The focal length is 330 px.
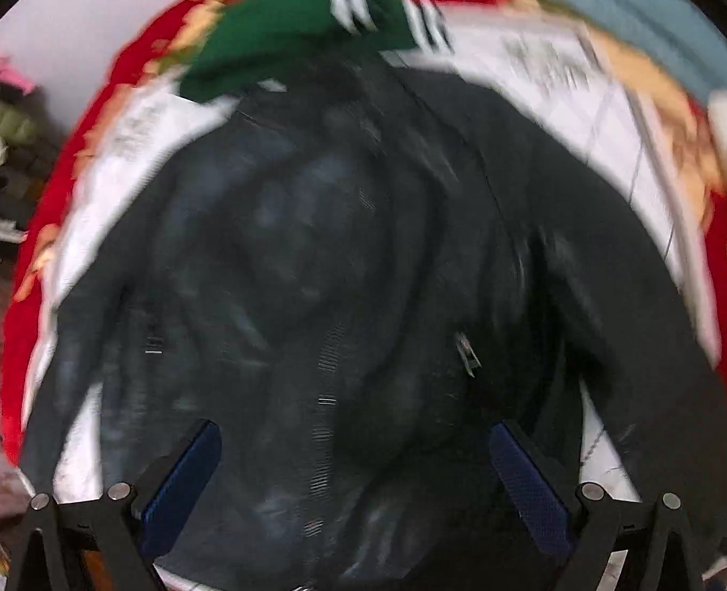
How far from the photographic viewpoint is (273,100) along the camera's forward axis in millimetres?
281

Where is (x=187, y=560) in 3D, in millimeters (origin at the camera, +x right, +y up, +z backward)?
(-139, -206, -166)

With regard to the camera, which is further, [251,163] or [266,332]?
[251,163]

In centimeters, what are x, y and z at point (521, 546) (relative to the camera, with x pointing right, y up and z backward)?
(9.5, -14.2, -13.2)

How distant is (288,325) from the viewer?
0.214 m

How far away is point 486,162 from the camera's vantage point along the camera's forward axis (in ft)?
0.695

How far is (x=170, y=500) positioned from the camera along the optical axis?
6.4cm

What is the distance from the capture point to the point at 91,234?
35.1 cm

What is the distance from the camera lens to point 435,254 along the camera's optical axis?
0.665 feet

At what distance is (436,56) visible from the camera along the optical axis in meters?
0.288

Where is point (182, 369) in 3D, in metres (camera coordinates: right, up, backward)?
(-0.140, -0.055, -0.222)

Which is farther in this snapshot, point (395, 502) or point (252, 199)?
point (252, 199)

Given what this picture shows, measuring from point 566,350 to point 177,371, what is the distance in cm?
27.8

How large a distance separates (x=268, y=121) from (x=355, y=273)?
18.7 centimetres

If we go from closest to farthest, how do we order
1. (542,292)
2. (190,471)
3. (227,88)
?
(190,471)
(542,292)
(227,88)

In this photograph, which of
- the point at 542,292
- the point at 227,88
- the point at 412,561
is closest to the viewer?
the point at 412,561

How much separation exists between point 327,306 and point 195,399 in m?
0.122

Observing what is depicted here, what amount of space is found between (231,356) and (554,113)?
35.0 cm

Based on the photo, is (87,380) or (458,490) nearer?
(458,490)

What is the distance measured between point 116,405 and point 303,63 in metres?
0.398

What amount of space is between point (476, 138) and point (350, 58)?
6.62 inches

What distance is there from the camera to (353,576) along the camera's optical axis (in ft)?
0.463

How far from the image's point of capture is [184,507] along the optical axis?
70mm
